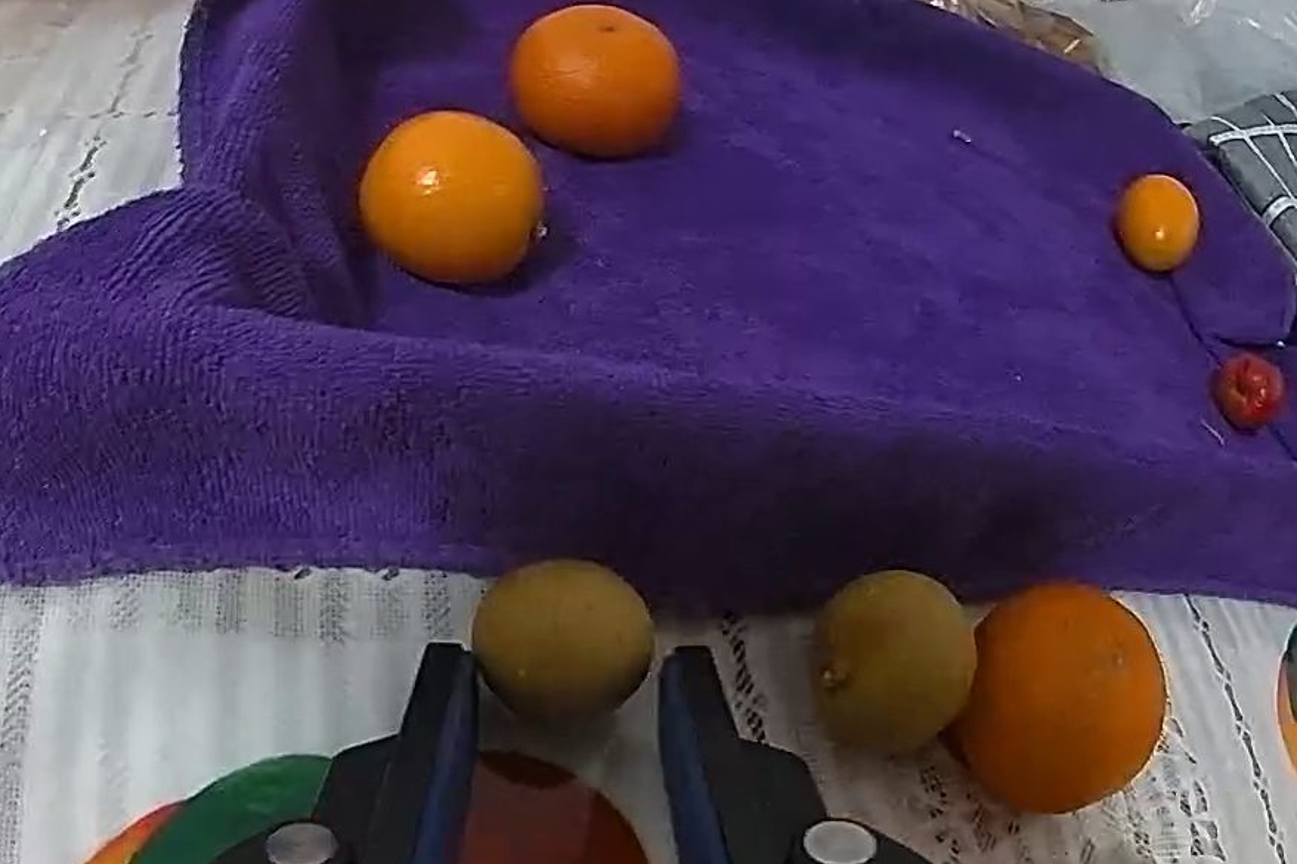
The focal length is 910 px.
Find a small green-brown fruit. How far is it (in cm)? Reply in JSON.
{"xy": [563, 637], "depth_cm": 11.6}
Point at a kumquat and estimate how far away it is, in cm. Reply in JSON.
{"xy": [1158, 220], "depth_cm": 25.4}
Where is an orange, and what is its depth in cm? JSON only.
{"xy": [1062, 696], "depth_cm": 12.0}
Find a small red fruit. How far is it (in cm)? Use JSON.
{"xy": [1247, 390], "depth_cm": 21.6}
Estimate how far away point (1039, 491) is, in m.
0.141
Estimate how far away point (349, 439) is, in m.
0.118
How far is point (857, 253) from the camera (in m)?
0.217
